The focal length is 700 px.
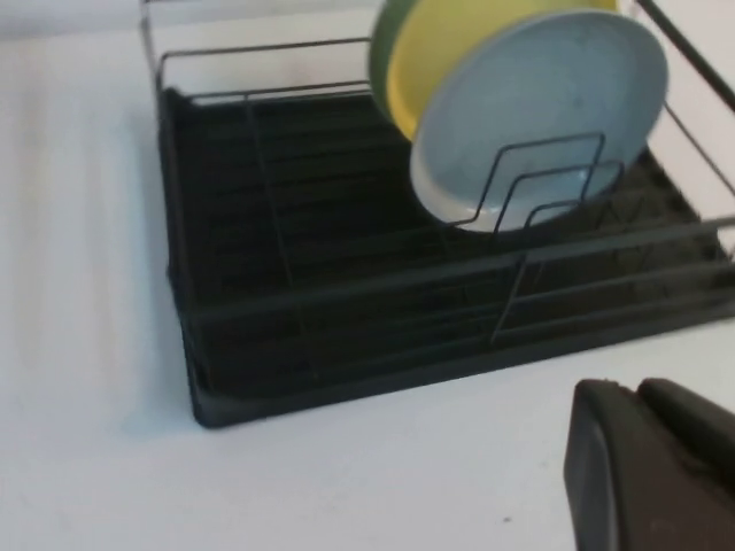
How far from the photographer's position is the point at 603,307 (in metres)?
0.501

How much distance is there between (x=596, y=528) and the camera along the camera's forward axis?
0.329 feet

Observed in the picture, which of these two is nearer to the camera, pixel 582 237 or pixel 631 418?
pixel 631 418

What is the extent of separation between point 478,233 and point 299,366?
171 millimetres

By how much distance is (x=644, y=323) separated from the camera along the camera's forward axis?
0.487m

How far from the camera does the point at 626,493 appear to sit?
0.084m

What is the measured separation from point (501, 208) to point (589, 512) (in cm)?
42.7

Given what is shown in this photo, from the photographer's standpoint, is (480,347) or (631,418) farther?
(480,347)

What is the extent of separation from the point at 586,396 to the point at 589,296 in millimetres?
416

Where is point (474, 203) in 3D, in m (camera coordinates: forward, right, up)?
(0.509, 0.076, 0.057)

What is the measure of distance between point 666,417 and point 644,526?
0.098 feet

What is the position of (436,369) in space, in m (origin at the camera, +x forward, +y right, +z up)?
(0.470, 0.045, -0.059)

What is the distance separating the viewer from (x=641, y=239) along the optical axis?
1.461 ft

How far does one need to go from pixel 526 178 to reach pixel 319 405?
218mm

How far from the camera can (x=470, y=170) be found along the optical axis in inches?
19.44

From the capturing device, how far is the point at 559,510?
418 millimetres

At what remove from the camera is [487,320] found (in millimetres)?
489

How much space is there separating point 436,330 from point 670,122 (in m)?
0.318

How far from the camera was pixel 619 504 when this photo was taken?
0.084 metres

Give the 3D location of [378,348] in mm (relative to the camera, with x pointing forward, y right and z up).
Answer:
(481, 6, -46)
